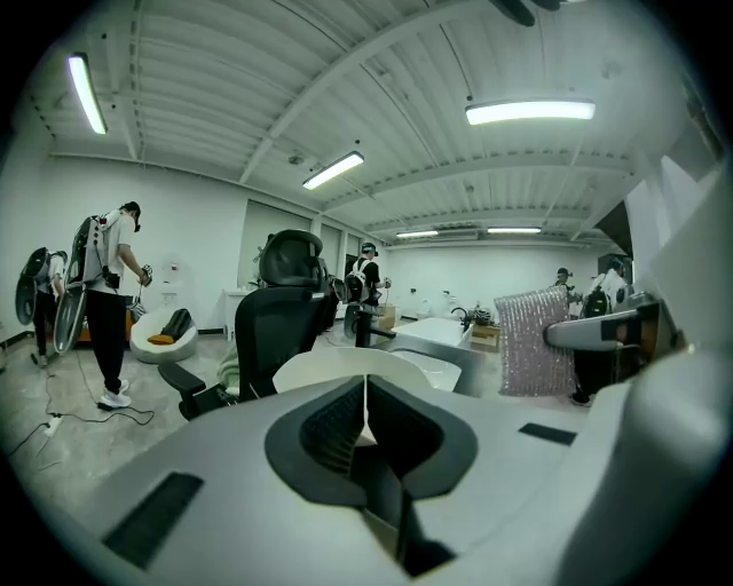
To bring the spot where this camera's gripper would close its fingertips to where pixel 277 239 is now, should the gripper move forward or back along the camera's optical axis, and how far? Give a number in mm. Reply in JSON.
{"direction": "forward", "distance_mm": 351}

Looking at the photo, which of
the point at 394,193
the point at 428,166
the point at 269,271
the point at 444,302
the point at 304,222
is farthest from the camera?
the point at 444,302

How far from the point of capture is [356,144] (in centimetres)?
188.4

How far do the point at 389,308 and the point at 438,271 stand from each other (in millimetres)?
2135

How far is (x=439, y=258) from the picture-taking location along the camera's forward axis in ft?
15.475

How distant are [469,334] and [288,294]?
2535mm

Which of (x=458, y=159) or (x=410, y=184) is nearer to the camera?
(x=458, y=159)

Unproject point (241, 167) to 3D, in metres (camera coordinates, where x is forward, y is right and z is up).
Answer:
(2.194, -2.117, 2.115)

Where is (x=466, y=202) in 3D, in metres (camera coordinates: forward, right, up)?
(2.924, 2.017, 1.777)

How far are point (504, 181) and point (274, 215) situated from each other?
428.5 cm

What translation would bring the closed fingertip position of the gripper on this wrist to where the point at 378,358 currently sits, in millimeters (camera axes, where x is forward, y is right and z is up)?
(348, 29, -134)

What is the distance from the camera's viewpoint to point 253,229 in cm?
292.6

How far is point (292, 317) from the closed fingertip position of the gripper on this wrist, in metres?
0.539

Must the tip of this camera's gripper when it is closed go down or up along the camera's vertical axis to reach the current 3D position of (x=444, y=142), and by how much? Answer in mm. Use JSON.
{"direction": "up", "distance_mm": 1907}

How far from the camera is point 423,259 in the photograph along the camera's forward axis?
4991 mm

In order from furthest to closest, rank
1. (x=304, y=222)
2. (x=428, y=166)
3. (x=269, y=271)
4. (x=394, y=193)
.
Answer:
1. (x=304, y=222)
2. (x=394, y=193)
3. (x=428, y=166)
4. (x=269, y=271)

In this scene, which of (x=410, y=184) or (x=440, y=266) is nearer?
(x=410, y=184)

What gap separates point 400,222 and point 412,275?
1.655 m

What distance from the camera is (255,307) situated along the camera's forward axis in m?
0.362

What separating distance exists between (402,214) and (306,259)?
405.6 centimetres

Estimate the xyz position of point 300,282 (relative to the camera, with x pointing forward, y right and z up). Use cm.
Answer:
(50.9, -19.7, 2.8)

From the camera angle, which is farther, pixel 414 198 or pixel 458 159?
pixel 414 198

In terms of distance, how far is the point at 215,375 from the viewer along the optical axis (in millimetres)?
1411

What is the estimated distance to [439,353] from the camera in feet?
2.458

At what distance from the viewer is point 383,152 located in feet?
6.594

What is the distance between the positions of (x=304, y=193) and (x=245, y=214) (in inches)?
50.31

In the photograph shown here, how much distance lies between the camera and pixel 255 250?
301.8cm
